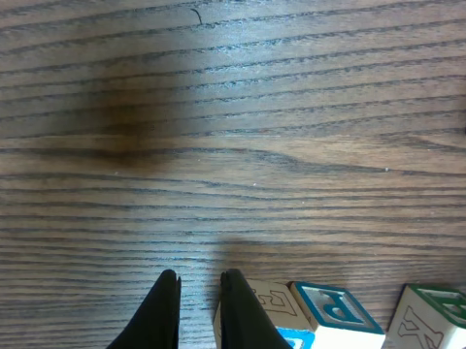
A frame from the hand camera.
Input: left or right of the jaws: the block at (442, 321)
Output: Right.
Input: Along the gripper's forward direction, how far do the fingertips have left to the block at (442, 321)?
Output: ~0.020 meters.
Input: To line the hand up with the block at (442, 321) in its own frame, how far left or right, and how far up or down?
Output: Right by 0.104 meters, down by 0.041 meters.
